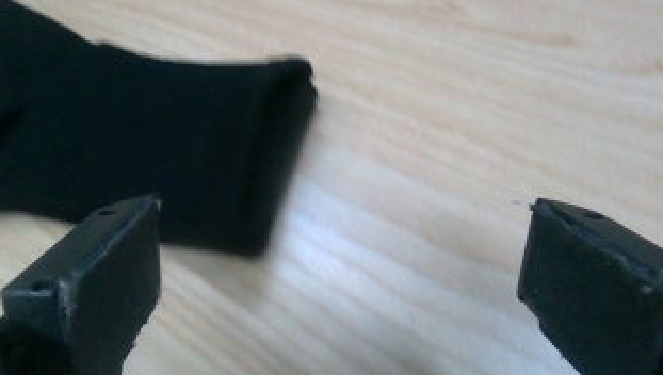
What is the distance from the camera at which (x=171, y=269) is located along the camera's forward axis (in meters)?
0.145

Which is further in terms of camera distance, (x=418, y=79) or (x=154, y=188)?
(x=418, y=79)

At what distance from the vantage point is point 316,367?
128 millimetres

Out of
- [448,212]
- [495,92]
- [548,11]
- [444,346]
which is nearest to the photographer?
[444,346]

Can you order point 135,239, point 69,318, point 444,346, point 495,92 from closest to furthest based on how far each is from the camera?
point 69,318 < point 135,239 < point 444,346 < point 495,92

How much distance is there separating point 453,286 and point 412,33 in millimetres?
117

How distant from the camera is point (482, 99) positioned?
18.3 cm

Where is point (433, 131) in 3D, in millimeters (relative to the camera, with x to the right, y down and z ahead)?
(37, -21, 175)

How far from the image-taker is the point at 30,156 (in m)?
0.165

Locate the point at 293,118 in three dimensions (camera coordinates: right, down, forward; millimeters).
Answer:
(-14, -25, 171)

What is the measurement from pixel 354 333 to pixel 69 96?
0.144 metres

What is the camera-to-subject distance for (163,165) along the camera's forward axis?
16.1 cm

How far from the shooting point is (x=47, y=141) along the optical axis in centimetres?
16.8

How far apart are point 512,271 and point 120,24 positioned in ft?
0.659

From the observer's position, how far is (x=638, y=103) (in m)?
0.181

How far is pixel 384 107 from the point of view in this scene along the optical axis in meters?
0.182

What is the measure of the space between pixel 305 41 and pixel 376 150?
0.068 m

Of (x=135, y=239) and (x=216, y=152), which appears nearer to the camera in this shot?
(x=135, y=239)

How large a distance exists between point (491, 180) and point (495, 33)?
0.255 ft

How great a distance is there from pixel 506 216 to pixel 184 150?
4.39 inches

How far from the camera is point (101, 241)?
2.89 inches

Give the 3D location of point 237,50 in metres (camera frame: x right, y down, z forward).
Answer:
(-0.042, -0.061, 0.203)

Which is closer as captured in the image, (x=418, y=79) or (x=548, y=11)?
(x=418, y=79)
